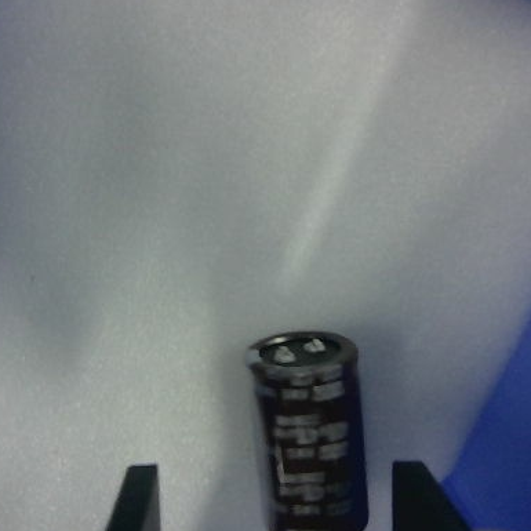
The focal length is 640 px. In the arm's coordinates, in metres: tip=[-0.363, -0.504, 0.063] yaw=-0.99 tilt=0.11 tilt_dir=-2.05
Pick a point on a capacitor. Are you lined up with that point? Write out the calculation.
Capacitor: at (311, 442)
Where the gripper would land: (255, 412)
Gap right in the picture ≈ 0.016 m
Gap up in the picture ≈ -0.008 m
Picture right, in the arm's axes = (cos(yaw), sin(yaw)) = (cos(-0.99), sin(-0.99)) = (0.549, -0.836)
Picture up, in the arm's axes = (-sin(yaw), cos(yaw)) = (0.836, 0.549)
Move = gap right × picture right + gap up × picture up = 0.016 × (0.549, -0.836) + (-0.008) × (0.836, 0.549) = (0.002, -0.018) m
Target = tip + move = (-0.363, -0.504) + (0.002, -0.018) = (-0.361, -0.522) m
Distance to move = √(0.002² + (-0.018)²) = 0.018 m
Lined up (within 0.02 m)? 0.018 < 0.02, so yes
